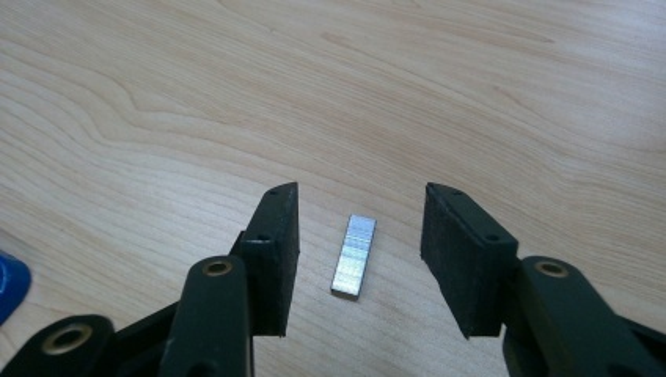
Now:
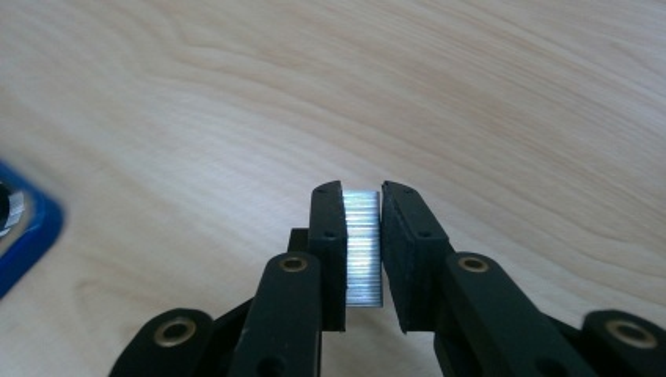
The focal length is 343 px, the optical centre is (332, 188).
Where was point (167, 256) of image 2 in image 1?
[131, 302]
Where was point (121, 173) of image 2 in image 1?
[84, 231]
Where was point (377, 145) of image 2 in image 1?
[312, 185]
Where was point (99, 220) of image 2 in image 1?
[65, 276]
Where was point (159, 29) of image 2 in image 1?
[114, 97]
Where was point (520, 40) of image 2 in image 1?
[424, 88]
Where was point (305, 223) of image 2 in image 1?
hidden
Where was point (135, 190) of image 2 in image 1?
[98, 245]
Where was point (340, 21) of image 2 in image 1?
[275, 81]
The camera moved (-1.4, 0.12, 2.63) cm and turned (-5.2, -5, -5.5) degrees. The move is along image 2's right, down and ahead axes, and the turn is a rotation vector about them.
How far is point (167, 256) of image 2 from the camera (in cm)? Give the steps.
In image 1: (131, 302)
Lens distortion: small
Without the rotation = (131, 302) rotated by (5.2, 5, 5.5) degrees = (166, 247)
Disparity in y = 247 - 256 = -9 px, too small to triangulate
Depth by eye ≈ 13.5 cm
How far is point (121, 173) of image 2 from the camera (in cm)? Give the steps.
In image 1: (84, 231)
Lens distortion: small
Without the rotation = (84, 231) rotated by (5.2, 5, 5.5) degrees = (127, 177)
Disparity in x = 127 - 121 = 6 px, too small to triangulate
Depth by eye ≈ 15.2 cm
